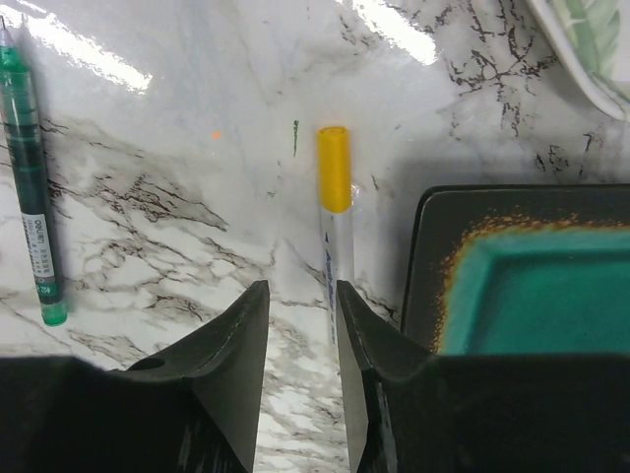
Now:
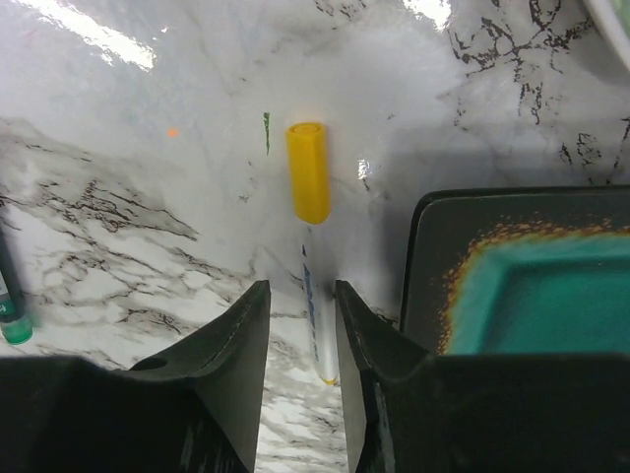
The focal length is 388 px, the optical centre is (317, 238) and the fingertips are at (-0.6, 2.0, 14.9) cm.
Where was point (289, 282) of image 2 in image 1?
[304, 271]
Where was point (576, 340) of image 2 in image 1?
[553, 329]
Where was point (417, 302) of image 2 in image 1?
[419, 285]
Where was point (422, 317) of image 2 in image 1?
[422, 301]
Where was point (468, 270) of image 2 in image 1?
[461, 258]
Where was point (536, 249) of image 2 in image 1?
[517, 241]
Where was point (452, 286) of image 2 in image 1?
[447, 272]
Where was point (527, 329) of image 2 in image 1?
[510, 318]
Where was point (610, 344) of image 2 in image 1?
[583, 333]
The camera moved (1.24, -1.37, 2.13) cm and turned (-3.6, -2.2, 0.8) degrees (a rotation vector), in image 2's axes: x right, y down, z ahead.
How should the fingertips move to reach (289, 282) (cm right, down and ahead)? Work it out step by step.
In image 1: (304, 271)
Lens distortion: small
Without the rotation = (304, 271) rotated by (3.6, 2.2, -0.8) degrees = (319, 247)
Disparity in y = 247 - 282 = -35 px
Pixels from centre = 247 - 238 = 9 px
Depth = (focal length * move down - pixels from centre * move ahead) / disparity = (388 * (-1.37) - 9 * 2.13) / (-35) = (-531.56 - 19.17) / (-35) = -550.73 / (-35) = 15.7 cm
Right of the camera = (x - centre x) * depth / focal length = (289 - 317) * 15.7 / 388 = -1.1 cm
Down from the camera = (y - centre y) * depth / focal length = (282 - 238) * 15.7 / 388 = 1.8 cm
Offset = (right, down, depth) - fingertips = (-1.1, 1.8, 15.7) - (-0.6, 2.0, 14.9) = (-0.5, -0.2, 0.8) cm
Would the fingertips close on that exact spot? maybe
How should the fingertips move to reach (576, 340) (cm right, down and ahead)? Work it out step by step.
In image 1: (553, 329)
Lens distortion: small
Without the rotation = (553, 329) rotated by (3.6, 2.2, -0.8) degrees = (572, 302)
Disparity in y = 302 - 340 = -38 px
Pixels from centre = 302 - 238 = 64 px
Depth = (focal length * move down - pixels from centre * move ahead) / disparity = (388 * (-1.37) - 64 * 2.13) / (-38) = (-531.56 - 136.32) / (-38) = -667.88 / (-38) = 17.6 cm
Right of the camera: about 11.9 cm
Down from the camera: about 4.7 cm
Offset = (right, down, depth) - fingertips = (11.9, 4.7, 17.6) - (-0.6, 2.0, 14.9) = (12.5, 2.7, 2.7) cm
Would the fingertips close on that exact spot? no
